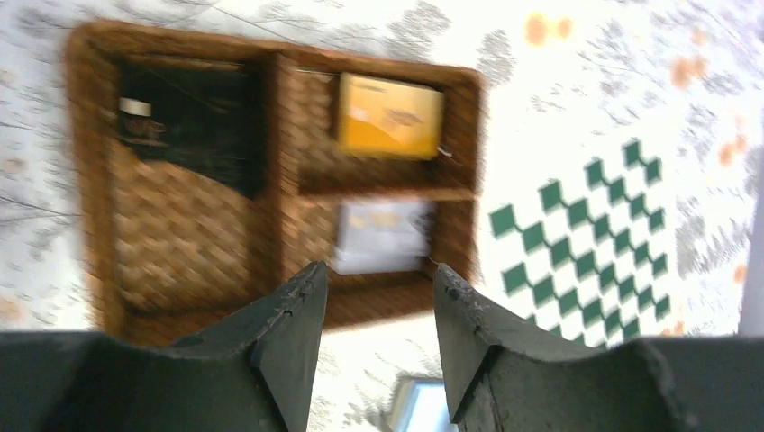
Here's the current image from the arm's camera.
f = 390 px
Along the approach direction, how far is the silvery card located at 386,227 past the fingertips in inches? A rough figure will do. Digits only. 5
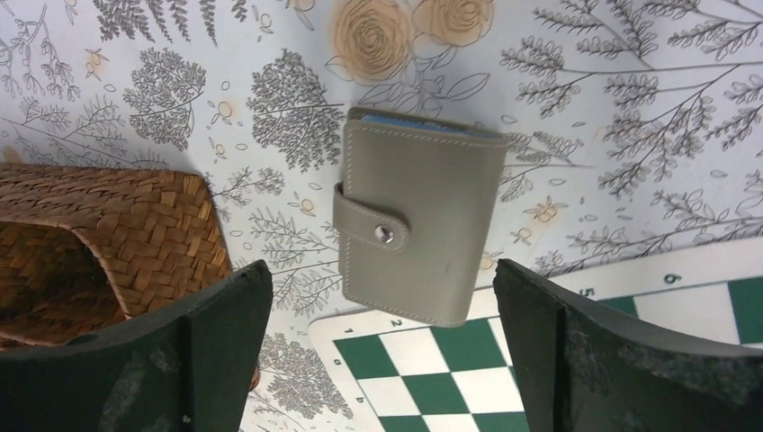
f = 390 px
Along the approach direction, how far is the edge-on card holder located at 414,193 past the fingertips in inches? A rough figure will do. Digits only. 2
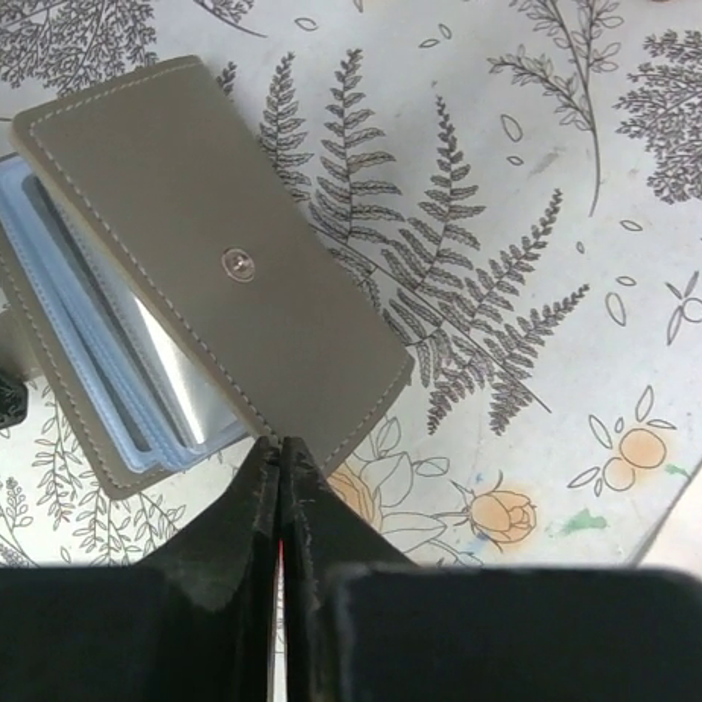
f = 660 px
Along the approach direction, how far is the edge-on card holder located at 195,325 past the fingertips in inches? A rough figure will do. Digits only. 1
